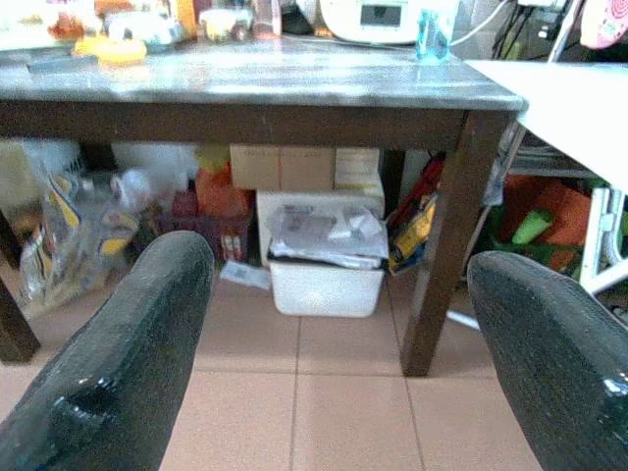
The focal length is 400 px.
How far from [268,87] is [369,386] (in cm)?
74.6

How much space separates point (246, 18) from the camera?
92.2 centimetres

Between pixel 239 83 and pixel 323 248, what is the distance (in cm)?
51.7

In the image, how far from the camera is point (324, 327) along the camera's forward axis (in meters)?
1.141

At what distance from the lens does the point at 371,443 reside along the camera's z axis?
0.888m

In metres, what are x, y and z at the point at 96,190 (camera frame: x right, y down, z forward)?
(-0.665, -0.134, 1.210)

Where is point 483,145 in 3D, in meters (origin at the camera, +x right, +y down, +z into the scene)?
(0.273, -0.146, 0.654)

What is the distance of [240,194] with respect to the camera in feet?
4.095

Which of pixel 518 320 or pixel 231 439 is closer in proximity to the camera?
pixel 518 320

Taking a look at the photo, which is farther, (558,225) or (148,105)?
(558,225)

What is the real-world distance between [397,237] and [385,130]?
61.8 cm

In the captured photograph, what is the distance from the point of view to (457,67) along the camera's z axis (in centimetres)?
77.3

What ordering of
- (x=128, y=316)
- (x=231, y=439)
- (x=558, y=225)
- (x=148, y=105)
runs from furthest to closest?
1. (x=558, y=225)
2. (x=231, y=439)
3. (x=148, y=105)
4. (x=128, y=316)

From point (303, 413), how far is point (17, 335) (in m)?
0.740

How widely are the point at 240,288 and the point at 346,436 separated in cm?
55.1

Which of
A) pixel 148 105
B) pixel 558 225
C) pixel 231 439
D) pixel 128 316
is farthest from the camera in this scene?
pixel 558 225

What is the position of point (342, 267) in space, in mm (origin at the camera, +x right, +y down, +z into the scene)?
(69, 84, 1043)

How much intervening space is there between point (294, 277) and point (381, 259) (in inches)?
9.30

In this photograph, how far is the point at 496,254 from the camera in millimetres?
96

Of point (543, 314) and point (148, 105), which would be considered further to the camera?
point (148, 105)

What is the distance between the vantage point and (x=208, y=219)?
1265 millimetres

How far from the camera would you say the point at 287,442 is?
889 mm

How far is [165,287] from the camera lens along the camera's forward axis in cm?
7.4
